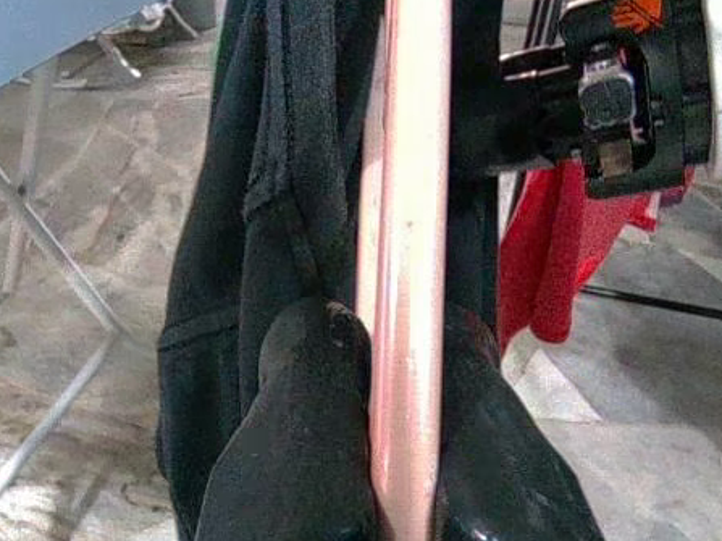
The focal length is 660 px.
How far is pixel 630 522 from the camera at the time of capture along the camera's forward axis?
2.972 ft

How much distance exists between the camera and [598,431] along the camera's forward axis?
1.017m

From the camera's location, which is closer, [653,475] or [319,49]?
[319,49]

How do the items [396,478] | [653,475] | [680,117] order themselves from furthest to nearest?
[653,475], [680,117], [396,478]

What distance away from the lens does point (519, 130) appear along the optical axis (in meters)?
0.181

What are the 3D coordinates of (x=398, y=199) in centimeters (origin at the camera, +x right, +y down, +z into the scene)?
(0.4, -0.7, 7.0)

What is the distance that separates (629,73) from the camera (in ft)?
0.547

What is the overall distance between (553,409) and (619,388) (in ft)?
0.420

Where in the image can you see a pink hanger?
[406, 234]

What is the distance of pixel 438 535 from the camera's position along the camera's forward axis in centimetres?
5.9

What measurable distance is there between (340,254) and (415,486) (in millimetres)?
54

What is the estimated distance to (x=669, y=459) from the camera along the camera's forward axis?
39.06 inches

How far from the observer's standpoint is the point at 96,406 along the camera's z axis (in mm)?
963

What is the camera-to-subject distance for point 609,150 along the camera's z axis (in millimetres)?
175

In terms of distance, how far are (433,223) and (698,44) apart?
12.7 centimetres

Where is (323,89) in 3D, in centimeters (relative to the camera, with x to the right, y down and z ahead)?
(-0.6, -2.9, 10.6)

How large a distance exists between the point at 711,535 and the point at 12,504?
0.945 metres

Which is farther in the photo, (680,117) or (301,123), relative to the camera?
(680,117)
